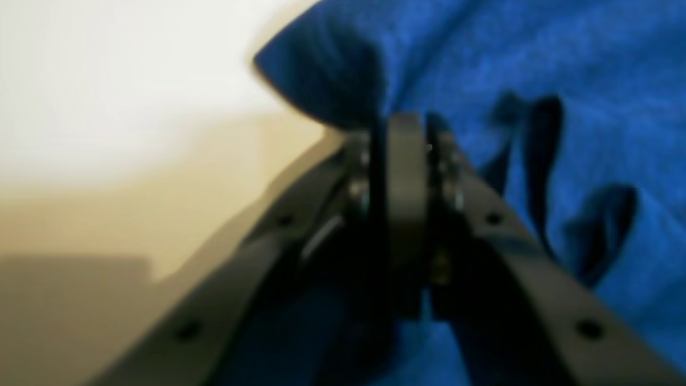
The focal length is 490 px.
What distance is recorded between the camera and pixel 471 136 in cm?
12.7

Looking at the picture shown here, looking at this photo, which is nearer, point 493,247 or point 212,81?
point 493,247

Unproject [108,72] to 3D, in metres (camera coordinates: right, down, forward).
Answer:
(-0.060, -0.031, 0.131)

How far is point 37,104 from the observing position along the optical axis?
130mm

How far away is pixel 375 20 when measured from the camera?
0.381ft

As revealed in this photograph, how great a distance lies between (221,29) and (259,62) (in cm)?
1.3

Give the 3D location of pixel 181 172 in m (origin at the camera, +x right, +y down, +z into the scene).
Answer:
(-0.042, -0.006, 0.133)

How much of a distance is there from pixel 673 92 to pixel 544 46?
43 millimetres

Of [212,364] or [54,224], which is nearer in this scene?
[212,364]

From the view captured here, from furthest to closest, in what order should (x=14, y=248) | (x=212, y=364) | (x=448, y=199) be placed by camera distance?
1. (x=14, y=248)
2. (x=448, y=199)
3. (x=212, y=364)

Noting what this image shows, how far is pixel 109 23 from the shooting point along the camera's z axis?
13.1 centimetres

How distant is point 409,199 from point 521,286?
3.4 cm

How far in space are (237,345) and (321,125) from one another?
3.19 inches

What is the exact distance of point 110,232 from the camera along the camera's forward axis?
13.2cm

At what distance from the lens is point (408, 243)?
0.098 meters

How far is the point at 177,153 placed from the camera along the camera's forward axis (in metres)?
0.133

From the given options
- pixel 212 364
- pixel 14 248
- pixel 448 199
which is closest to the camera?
pixel 212 364

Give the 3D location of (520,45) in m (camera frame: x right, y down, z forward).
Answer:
(0.049, -0.041, 0.127)

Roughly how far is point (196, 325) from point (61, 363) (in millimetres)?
86

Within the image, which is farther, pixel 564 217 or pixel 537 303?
pixel 564 217

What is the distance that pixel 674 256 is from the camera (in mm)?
117

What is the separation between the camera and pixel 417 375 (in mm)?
121

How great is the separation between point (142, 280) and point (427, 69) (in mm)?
92
